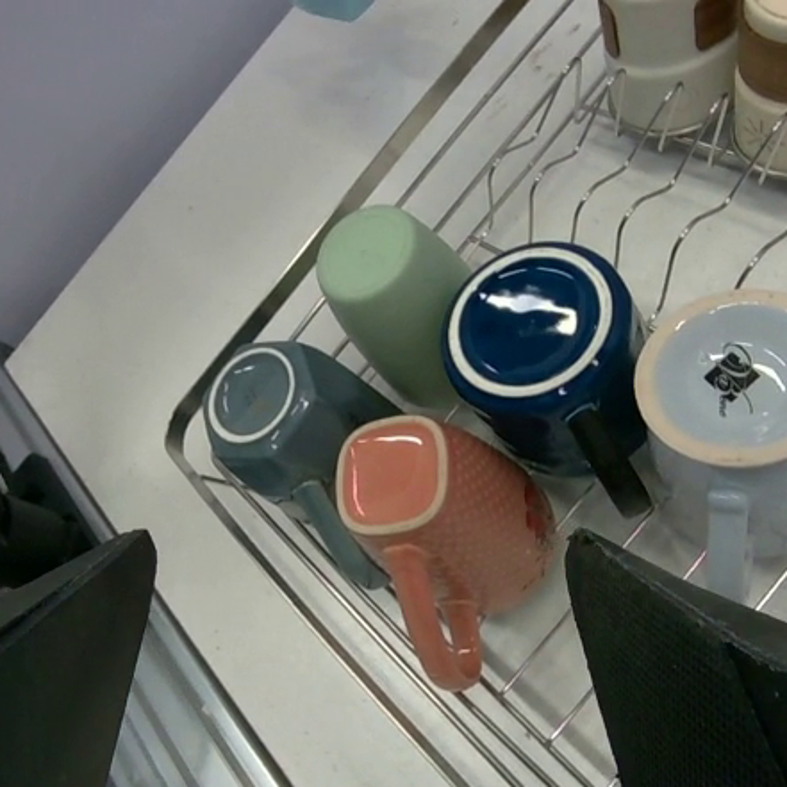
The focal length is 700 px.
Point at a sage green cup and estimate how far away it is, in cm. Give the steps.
Position in the image: (389, 275)
Edge pixels: (360, 350), (456, 254)
Apparent span = √((456 - 360)² + (350 - 254)²) = 136 px
Physical span ≈ 6.5 cm
Depth = focal length × physical span / apparent span = 700 × 6.5 / 136 = 33.5 cm
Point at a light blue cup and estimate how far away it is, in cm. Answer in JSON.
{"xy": [746, 375], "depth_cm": 23.9}
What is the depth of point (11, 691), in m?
0.088
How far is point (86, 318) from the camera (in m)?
0.651
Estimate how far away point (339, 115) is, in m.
0.582
